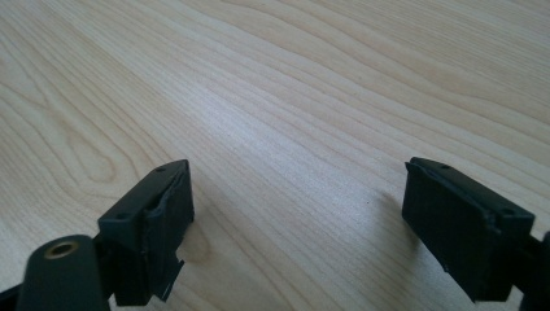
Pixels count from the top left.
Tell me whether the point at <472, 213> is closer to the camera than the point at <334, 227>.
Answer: yes
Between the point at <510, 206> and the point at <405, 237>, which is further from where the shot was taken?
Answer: the point at <405, 237>
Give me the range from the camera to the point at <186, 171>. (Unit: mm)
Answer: 84 mm
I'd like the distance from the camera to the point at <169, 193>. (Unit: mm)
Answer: 71 mm
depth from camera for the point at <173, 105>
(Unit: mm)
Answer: 129 mm
